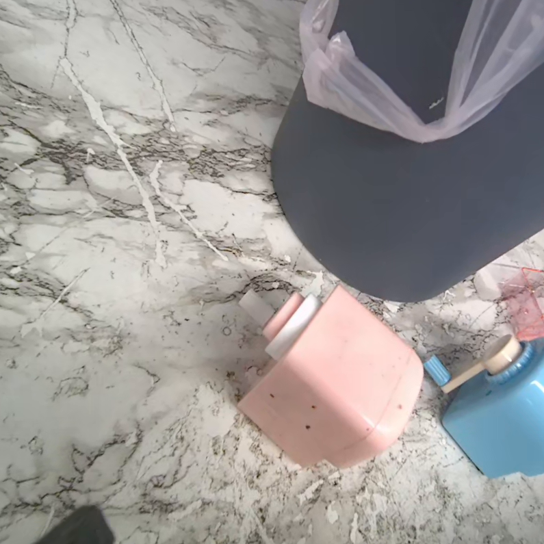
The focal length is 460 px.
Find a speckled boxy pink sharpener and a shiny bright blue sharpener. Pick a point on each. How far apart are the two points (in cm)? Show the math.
Speckled boxy pink sharpener: pixel (332, 380), depth ≈ 19.6 cm
Shiny bright blue sharpener: pixel (527, 411), depth ≈ 26.3 cm
Offset across the image ≈ 11.7 cm
Depth offset = 26.3 - 19.6 = 6.7 cm
Total distance = √(offset across the image² + depth offset²) = √(11.7² + 6.7²) = 13.5 cm
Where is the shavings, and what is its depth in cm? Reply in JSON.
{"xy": [311, 488], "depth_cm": 24.7}
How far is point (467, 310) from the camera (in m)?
0.38
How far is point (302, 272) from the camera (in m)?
0.31
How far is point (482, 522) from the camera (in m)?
0.29
